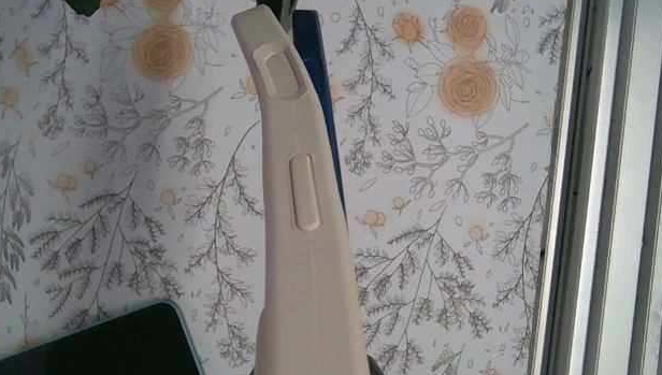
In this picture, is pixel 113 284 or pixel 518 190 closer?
pixel 113 284

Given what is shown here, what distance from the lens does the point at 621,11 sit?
0.326 m

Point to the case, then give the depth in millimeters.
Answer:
(307,246), 64 millimeters

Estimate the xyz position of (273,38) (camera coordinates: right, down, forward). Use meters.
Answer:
(-0.014, -0.035, 0.111)

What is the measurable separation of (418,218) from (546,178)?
90 mm

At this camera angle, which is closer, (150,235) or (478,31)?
(150,235)

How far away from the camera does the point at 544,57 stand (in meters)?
0.321

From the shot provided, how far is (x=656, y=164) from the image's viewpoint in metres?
0.317

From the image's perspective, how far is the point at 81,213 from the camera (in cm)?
29.5

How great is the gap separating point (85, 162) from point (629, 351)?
37.8cm

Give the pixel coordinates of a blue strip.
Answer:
(314, 46)

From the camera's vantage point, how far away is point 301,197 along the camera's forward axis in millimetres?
70

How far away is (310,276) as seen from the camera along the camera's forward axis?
0.061 m

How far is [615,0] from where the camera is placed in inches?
12.81

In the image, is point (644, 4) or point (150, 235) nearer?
point (150, 235)

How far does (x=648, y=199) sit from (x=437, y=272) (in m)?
0.148

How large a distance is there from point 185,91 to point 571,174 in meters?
0.261

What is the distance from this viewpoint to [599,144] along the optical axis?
317 mm

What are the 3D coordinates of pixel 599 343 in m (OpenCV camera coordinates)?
(0.176, 0.103, 0.307)

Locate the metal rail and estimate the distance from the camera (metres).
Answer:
(624, 214), 0.314 metres
